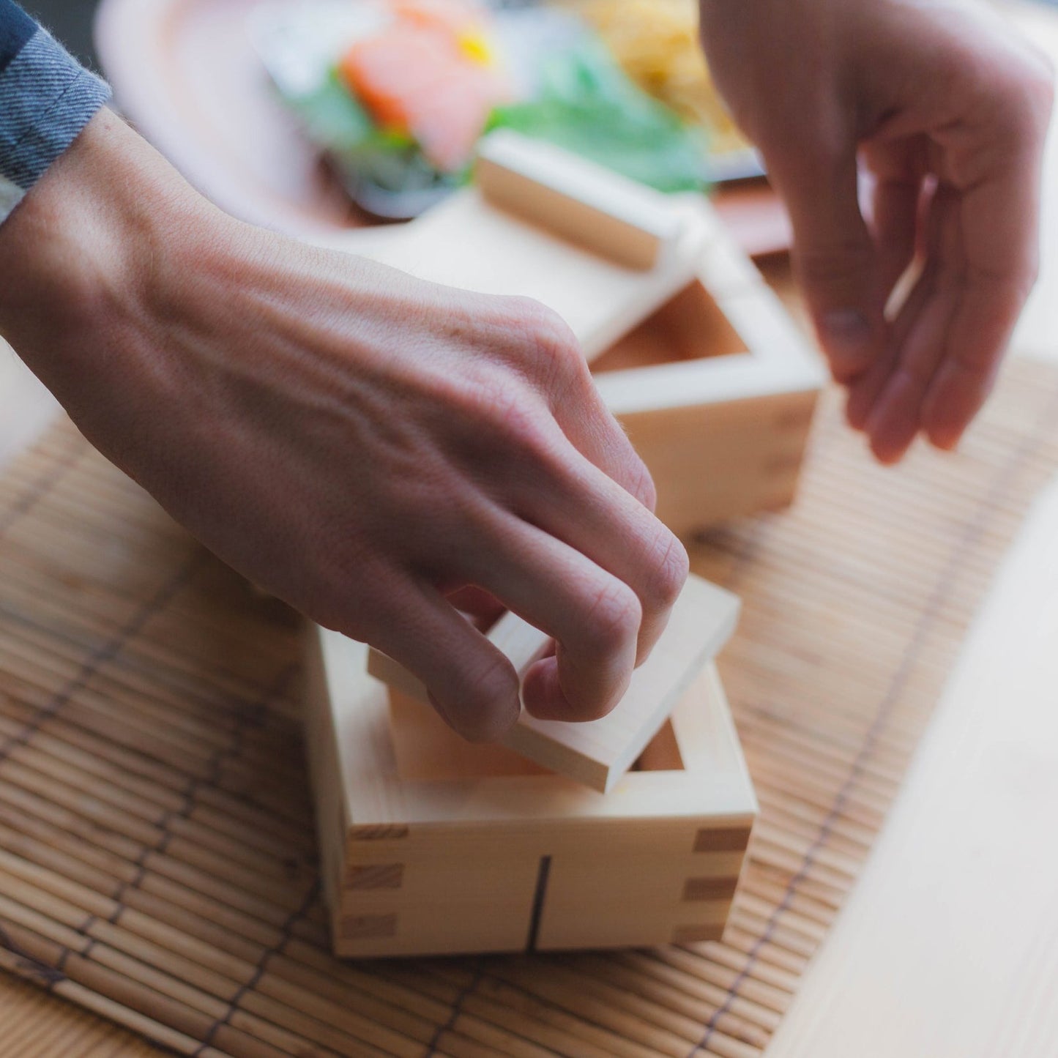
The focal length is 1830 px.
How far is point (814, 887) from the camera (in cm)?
48.5
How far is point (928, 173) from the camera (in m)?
0.55
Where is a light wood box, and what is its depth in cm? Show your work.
Pixel: (513, 826)
Edge pixels: (316, 804), (742, 855)
Apparent span = sqrt((742 - 316)^2 + (855 - 804)^2) = 429 px
Actual span ≈ 10.4 cm
Depth = focal length * actual span / apparent span = 1830 * 10.4 / 429 = 44.4 cm
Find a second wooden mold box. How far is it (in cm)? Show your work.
Pixel: (636, 318)
Edge pixels: (479, 182), (801, 461)
Apparent span = sqrt((801 - 479)^2 + (461 - 182)^2) = 426 px
Actual span ≈ 12.6 cm
Depth = focal length * actual span / apparent span = 1830 * 12.6 / 426 = 54.1 cm
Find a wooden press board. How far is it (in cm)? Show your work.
Pixel: (638, 703)
Edge pixels: (425, 706), (734, 630)
Apparent span = sqrt((734 - 425)^2 + (706 - 630)^2) = 318 px
Actual span ≈ 7.5 cm
Depth = focal length * actual span / apparent span = 1830 * 7.5 / 318 = 43.2 cm
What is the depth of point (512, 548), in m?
0.39
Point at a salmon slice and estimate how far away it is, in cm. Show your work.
Pixel: (425, 89)
Edge pixels: (358, 42), (482, 129)
Apparent span = sqrt((482 - 358)^2 + (129 - 42)^2) = 151 px
Actual span ≈ 6.0 cm
Depth = focal length * actual span / apparent span = 1830 * 6.0 / 151 = 72.7 cm
